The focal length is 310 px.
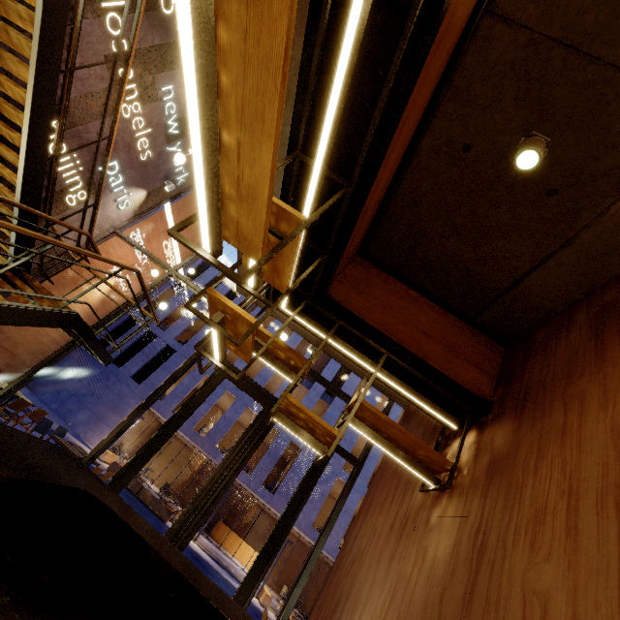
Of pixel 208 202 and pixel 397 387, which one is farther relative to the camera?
pixel 397 387

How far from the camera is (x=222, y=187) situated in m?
1.45

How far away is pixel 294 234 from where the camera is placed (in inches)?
70.7

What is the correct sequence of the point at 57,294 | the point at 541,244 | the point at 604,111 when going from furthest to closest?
the point at 57,294 > the point at 541,244 > the point at 604,111

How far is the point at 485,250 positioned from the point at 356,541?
3882mm

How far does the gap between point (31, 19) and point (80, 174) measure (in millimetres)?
3007

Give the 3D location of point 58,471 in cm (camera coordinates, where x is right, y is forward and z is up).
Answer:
(-158, 195, -102)

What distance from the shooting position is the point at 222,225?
5.40ft

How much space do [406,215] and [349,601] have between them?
408 cm

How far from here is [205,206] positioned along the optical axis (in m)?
1.34

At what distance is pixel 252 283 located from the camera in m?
2.33

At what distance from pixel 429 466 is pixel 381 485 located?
67.3 inches

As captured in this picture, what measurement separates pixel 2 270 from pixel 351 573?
17.3 feet

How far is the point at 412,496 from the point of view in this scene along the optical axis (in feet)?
11.2

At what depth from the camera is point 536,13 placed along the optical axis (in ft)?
6.30

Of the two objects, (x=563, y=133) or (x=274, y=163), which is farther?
(x=563, y=133)

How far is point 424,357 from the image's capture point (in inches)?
129

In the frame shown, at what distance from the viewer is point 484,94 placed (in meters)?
2.30

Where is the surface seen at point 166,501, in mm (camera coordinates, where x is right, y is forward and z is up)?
(-7969, 17172, -10598)

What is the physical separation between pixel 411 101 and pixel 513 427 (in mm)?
2614

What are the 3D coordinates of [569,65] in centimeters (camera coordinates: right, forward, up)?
(166, 198, 156)

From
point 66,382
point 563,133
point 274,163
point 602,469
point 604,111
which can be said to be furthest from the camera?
point 66,382
